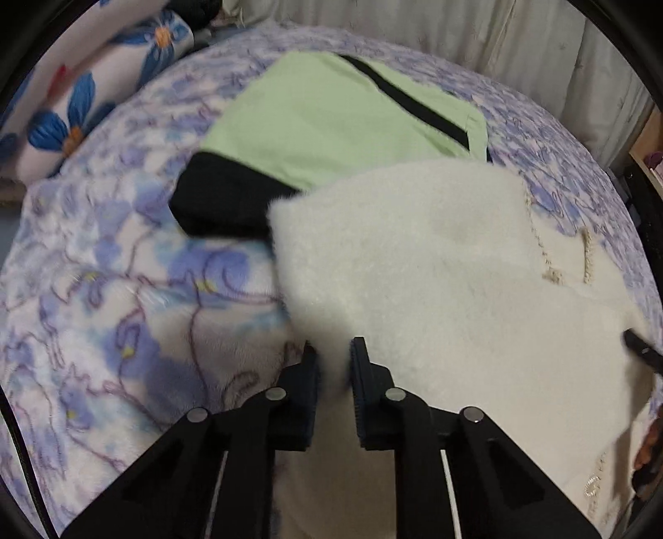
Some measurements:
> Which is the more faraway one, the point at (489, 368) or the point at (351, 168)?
point at (351, 168)
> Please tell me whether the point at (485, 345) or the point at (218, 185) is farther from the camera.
point at (218, 185)
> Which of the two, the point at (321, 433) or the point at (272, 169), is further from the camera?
point at (272, 169)
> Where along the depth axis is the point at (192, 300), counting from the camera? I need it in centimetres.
13.7
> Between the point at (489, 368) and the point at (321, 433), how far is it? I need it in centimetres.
9.8
